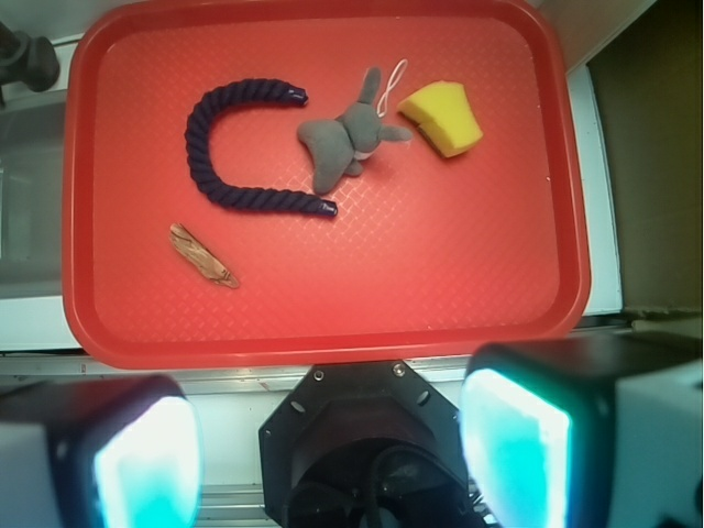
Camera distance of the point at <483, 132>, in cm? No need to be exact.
29
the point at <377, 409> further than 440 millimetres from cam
nope
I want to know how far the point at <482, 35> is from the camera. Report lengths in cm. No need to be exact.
30
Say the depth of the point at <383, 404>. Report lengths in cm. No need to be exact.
25
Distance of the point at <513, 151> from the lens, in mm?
294
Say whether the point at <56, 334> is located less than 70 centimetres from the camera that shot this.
yep
